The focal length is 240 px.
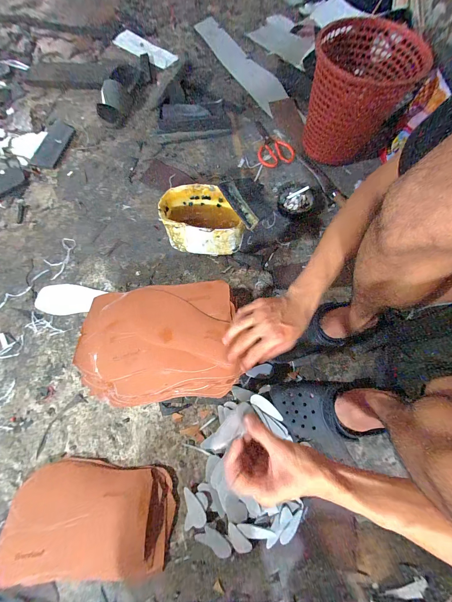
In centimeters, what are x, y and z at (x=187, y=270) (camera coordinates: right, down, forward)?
(-10.2, -8.2, 64.1)

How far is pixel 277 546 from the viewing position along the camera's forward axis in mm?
472

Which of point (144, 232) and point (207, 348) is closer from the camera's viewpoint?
point (207, 348)

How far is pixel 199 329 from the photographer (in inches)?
18.00

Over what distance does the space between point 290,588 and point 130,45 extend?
174.6cm

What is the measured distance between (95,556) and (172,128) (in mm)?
1110

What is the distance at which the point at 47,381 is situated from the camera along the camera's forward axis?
0.557 meters

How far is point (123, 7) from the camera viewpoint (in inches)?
47.33

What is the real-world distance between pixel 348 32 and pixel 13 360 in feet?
3.837

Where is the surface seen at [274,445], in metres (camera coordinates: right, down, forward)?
(0.061, 0.182, 0.303)

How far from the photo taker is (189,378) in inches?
17.53

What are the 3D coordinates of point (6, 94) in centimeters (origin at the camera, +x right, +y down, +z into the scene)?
(-79.4, -74.7, 86.9)

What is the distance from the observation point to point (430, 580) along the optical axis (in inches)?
18.81

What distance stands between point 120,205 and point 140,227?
0.093 metres

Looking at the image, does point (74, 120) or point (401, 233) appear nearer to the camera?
point (401, 233)

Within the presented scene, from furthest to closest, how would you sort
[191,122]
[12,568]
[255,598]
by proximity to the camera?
[191,122], [255,598], [12,568]

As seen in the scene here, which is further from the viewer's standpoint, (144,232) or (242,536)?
(144,232)

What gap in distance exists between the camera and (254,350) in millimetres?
391

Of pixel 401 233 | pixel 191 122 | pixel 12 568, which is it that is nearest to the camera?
pixel 401 233

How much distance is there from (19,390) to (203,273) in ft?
1.654

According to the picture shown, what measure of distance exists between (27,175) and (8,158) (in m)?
0.116

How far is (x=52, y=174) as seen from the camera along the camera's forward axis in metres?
0.748

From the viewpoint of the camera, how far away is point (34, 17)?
3.440 feet
